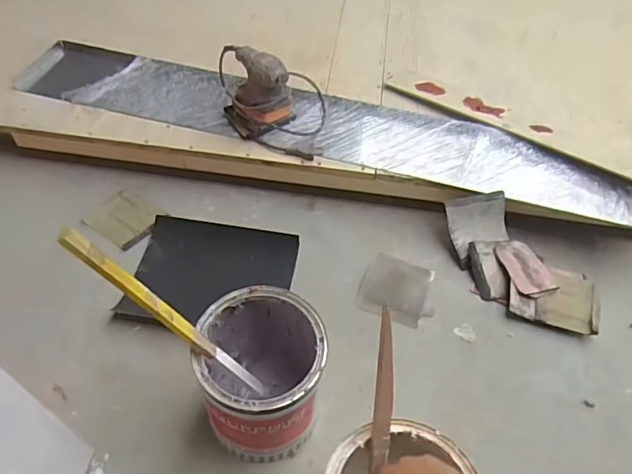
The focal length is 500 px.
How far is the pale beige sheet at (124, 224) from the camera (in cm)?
95.3
